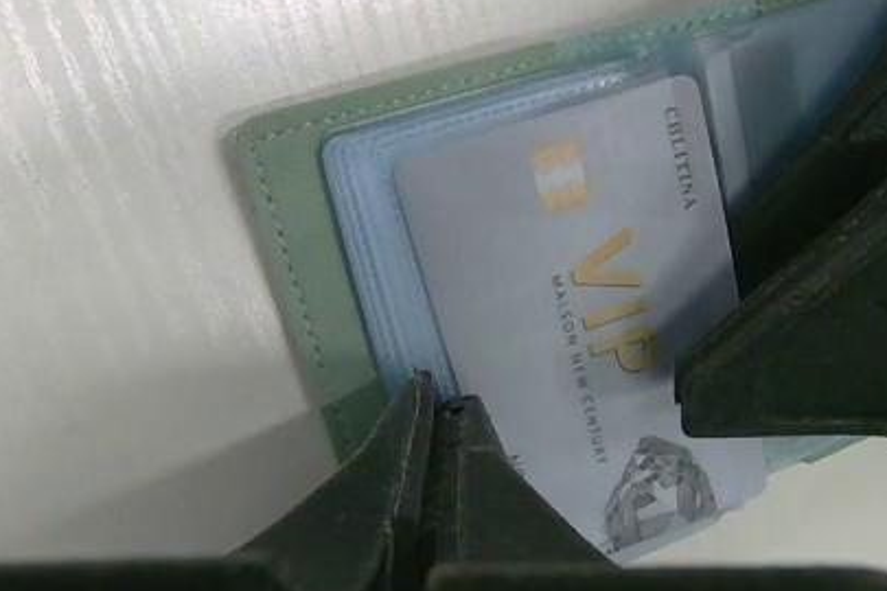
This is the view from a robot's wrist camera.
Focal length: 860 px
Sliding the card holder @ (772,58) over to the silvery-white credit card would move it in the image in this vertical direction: down.
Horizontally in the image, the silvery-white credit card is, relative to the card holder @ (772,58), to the left.
